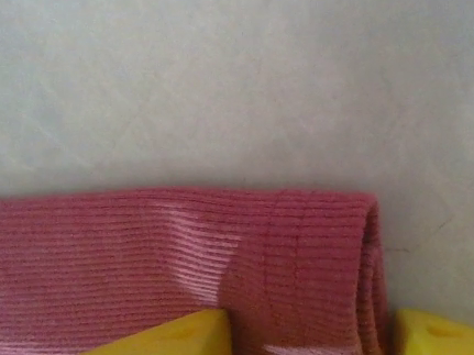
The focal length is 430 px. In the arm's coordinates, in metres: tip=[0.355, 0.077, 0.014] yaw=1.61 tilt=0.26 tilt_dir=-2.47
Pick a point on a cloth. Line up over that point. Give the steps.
Cloth: at (62, 275)
Going straight down, the gripper lands at: (309, 332)
Offset right in the image ≈ -0.056 m
Offset up in the image ≈ 0.011 m
Image right, in the arm's axes = (cos(yaw), sin(yaw)) = (cos(1.61), sin(1.61)) = (-0.039, 0.999)
Image up, in the arm's axes = (-sin(yaw), cos(yaw)) = (-0.999, -0.039)
Move = offset right × image right + offset up × image up = -0.056 × (-0.039, 0.999) + 0.011 × (-0.999, -0.039) = (-0.009, -0.056) m
Goal = tip + move = (0.355, 0.077) + (-0.009, -0.056) = (0.346, 0.021) m
Distance to move = √((-0.009)² + (-0.056)²) = 0.057 m
Lined up before moving (within 0.02 m)? 0.057 ≥ 0.02, so no
